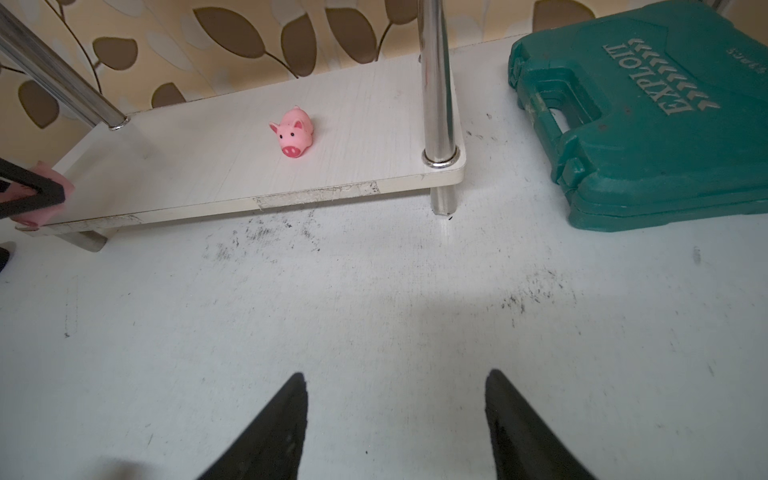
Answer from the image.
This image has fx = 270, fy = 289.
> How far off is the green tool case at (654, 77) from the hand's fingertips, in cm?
32.1
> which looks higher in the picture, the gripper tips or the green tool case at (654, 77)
the green tool case at (654, 77)
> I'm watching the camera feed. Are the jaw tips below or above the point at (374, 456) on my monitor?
above
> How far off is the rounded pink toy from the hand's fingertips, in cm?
24.4
